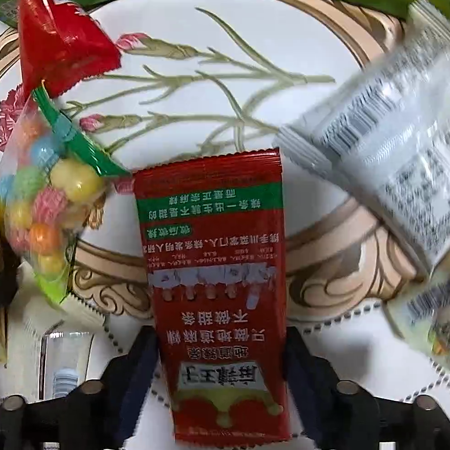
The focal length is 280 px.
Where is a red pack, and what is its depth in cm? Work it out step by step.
Position in the image: (211, 215)
Opposite edges: (153, 306), (285, 294)
Apparent size = √((285 − 153)² + (306 − 294)²) = 133 px
Physical size ≈ 4.8 cm
Distance = focal length × physical size ÷ apparent size = 280 × 4.8 ÷ 133 = 10.1 cm
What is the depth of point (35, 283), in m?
0.129
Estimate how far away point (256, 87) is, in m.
0.087
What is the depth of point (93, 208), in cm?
11.8
